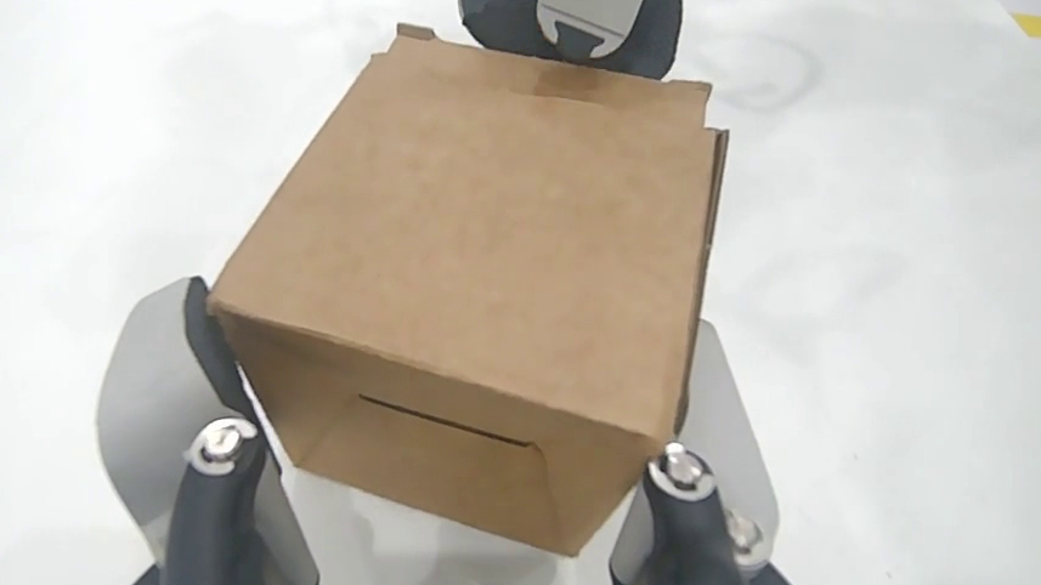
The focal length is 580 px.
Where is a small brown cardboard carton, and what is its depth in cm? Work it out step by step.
Location: (462, 305)
Edge pixels: (242, 242), (694, 331)
Size in the image = √((694 - 242)² + (331 - 242)²) = 461 px
Actual size ≈ 7.7 cm
Distance = focal length × actual size / size in the image = 580 × 7.7 / 461 = 9.7 cm
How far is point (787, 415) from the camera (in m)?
0.177
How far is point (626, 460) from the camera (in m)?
0.092
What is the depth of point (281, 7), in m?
0.284
